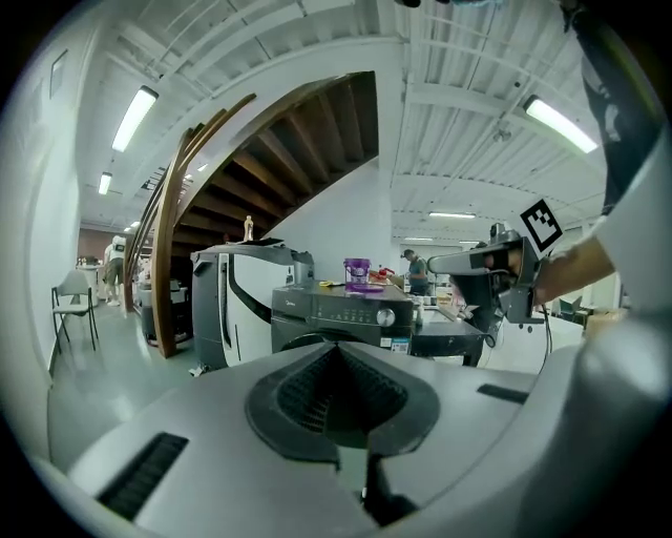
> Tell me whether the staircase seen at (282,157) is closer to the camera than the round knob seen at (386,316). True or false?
False
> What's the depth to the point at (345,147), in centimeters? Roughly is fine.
163 centimeters
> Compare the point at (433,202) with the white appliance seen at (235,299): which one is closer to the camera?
The white appliance seen at (235,299)
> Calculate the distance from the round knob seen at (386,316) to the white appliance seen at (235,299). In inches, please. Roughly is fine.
32 inches
